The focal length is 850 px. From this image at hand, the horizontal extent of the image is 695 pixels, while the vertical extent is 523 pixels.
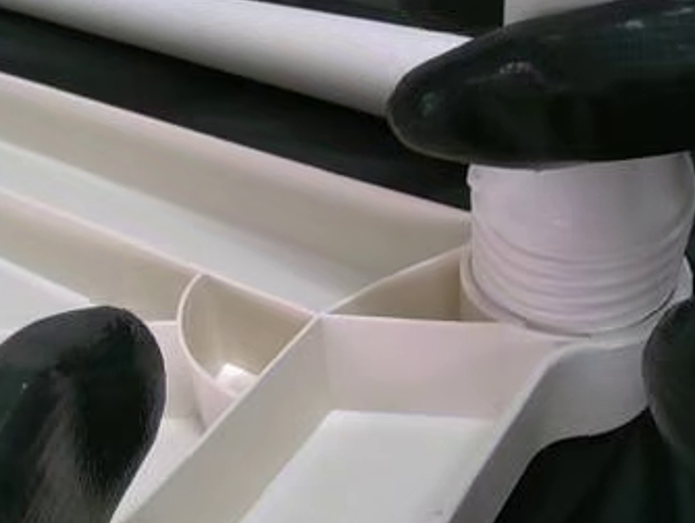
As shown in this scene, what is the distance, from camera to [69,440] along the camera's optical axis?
7.4cm

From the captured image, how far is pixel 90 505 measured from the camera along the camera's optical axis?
8.0 cm

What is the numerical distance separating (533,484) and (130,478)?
11.3 centimetres

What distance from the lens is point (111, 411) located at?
0.09 meters

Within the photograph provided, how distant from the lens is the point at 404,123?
0.15 m

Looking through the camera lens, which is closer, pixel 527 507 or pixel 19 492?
pixel 19 492

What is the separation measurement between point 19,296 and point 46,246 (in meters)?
0.02

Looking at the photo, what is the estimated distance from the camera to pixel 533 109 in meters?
0.14

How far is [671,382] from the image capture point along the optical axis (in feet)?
0.32

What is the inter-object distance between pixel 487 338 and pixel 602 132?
60mm

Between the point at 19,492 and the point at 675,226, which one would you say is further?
the point at 675,226

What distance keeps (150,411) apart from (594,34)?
0.09 meters

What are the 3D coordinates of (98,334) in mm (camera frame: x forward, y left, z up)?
(87, 26, -8)

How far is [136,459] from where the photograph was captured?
0.09 m

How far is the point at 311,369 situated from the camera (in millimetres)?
185

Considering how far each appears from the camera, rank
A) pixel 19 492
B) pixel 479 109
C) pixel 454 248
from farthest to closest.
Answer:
pixel 454 248 → pixel 479 109 → pixel 19 492

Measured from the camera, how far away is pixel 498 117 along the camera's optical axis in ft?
0.46

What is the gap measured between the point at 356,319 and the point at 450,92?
0.201ft

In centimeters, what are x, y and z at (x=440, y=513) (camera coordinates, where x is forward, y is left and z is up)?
(15.7, -1.7, -4.7)

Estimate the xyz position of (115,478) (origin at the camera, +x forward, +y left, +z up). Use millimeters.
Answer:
(88, 24, -23)

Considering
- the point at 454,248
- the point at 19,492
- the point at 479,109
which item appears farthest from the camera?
the point at 454,248

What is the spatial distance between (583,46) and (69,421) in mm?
94
